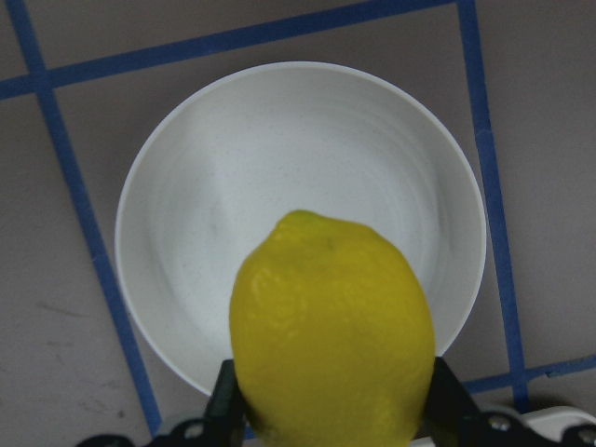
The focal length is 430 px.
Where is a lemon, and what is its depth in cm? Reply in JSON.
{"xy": [331, 326], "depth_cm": 11.8}
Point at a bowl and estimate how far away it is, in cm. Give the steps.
Pixel: (277, 139)
Edges: (115, 249), (478, 188)
Size in the image = √((478 - 115)² + (249 - 188)²) = 368 px
Physical size ≈ 19.2 cm
Distance from the camera = focal length · physical size / size in the image = 430 · 19.2 / 368 = 22.4 cm
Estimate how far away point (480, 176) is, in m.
0.250
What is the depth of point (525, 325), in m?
0.271
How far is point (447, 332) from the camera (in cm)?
24.6
